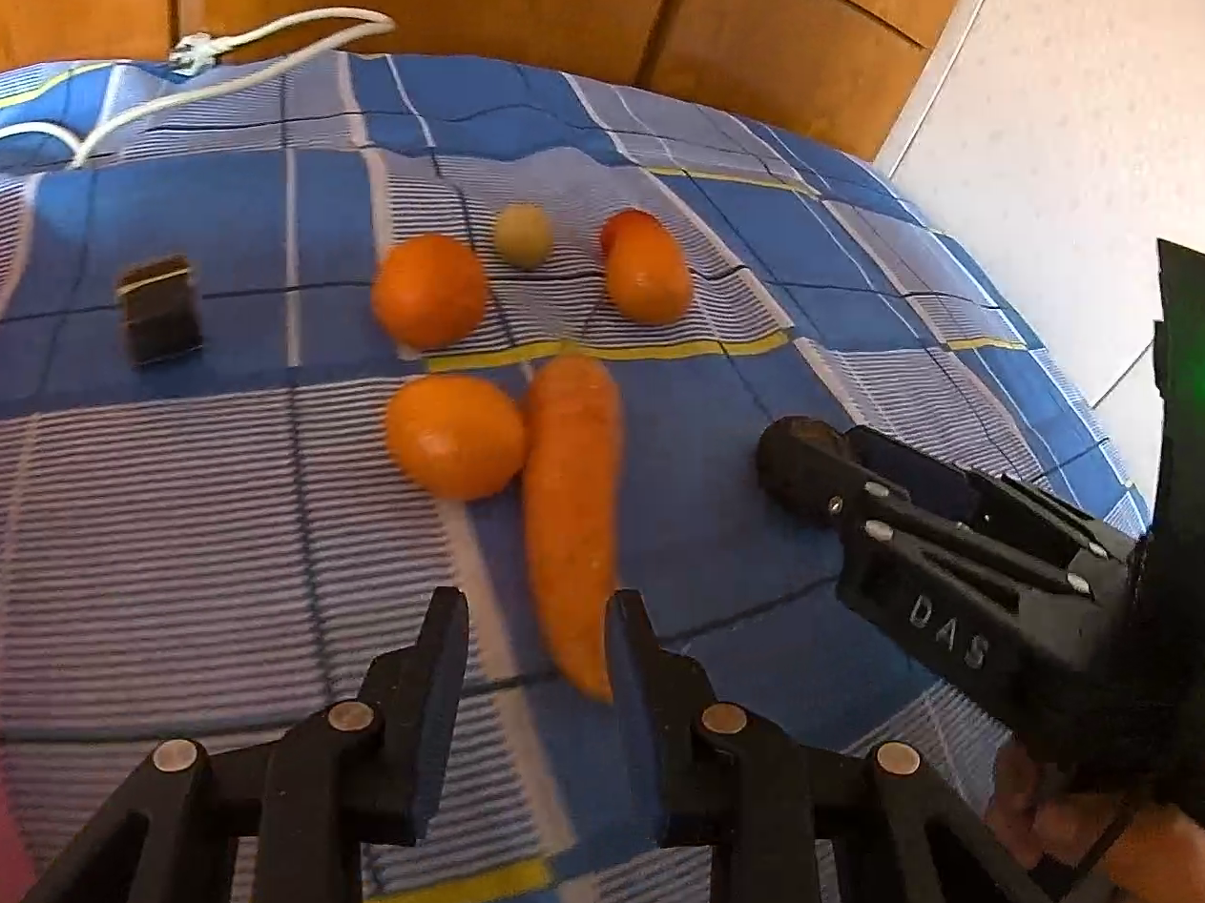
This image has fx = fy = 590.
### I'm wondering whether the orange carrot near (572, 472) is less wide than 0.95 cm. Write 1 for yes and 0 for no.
0

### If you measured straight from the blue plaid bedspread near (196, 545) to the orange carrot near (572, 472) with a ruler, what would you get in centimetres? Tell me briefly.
Roughly 10.2 cm in a straight line.

